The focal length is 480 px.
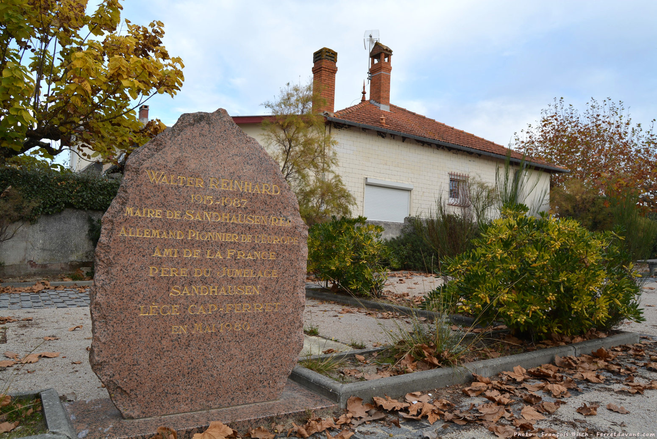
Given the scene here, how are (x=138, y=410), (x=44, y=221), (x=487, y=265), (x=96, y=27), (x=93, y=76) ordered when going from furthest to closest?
(x=44, y=221) → (x=96, y=27) → (x=93, y=76) → (x=487, y=265) → (x=138, y=410)

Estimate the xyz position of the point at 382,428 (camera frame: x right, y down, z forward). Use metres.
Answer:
(0.38, 1.46, 3.34)

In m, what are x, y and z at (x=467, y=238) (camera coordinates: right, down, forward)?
(2.44, 0.34, 8.39)

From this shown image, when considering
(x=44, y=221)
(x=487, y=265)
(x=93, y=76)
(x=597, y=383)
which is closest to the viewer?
(x=597, y=383)

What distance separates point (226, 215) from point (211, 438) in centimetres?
149

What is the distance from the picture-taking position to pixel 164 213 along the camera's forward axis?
3.30 meters

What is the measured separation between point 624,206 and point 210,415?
1062 centimetres

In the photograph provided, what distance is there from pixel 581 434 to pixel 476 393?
93 centimetres

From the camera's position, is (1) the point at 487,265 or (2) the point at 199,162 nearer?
(2) the point at 199,162

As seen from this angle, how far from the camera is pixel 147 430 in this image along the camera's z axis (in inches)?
117

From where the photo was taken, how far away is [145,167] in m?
3.29

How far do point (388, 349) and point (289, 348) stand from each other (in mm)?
1525

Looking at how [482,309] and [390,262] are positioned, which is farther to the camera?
[390,262]

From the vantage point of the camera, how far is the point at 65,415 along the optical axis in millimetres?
3061

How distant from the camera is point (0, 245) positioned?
416 inches

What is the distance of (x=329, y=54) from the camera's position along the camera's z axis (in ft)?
60.3

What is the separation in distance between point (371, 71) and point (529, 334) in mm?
17825

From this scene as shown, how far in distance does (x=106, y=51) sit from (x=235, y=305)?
7677 mm

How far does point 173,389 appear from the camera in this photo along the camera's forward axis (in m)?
3.28

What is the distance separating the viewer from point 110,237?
309 centimetres

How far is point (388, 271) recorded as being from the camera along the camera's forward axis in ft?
30.4

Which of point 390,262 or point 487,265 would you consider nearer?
point 487,265

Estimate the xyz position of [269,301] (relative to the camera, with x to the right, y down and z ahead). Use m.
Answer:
(-0.45, 0.62, 3.63)
